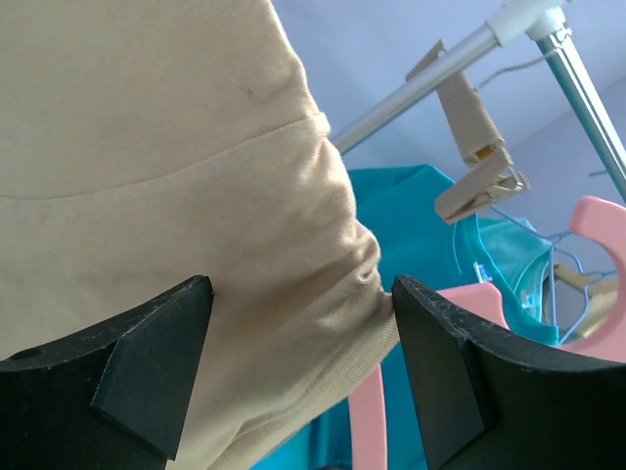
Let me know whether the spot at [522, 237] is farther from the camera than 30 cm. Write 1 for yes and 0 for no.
1
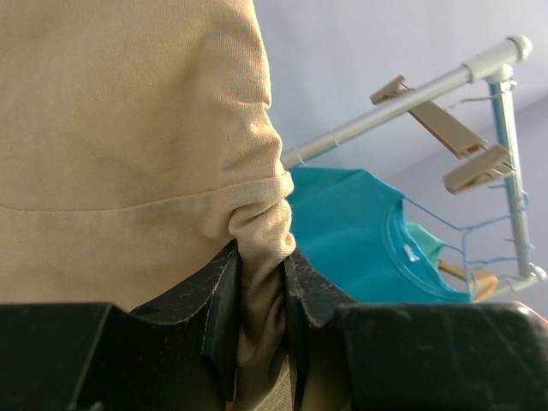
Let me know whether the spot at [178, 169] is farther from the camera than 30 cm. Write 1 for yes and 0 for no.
0
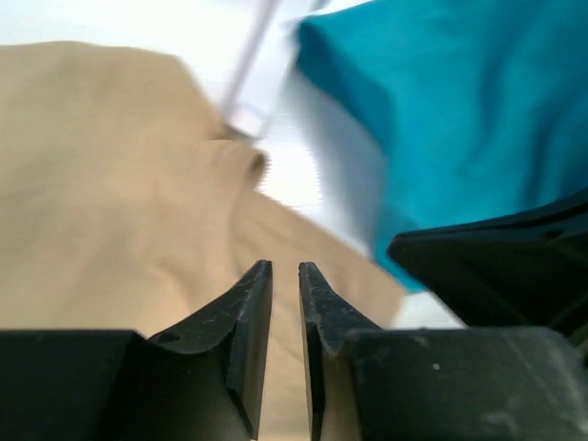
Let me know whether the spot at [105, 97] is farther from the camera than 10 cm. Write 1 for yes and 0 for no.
1
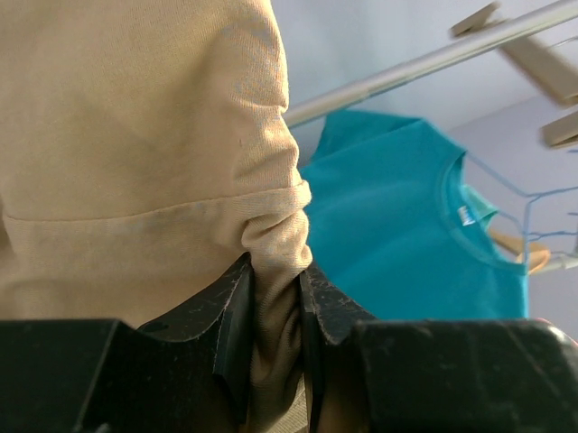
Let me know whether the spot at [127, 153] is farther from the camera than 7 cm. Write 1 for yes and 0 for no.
1
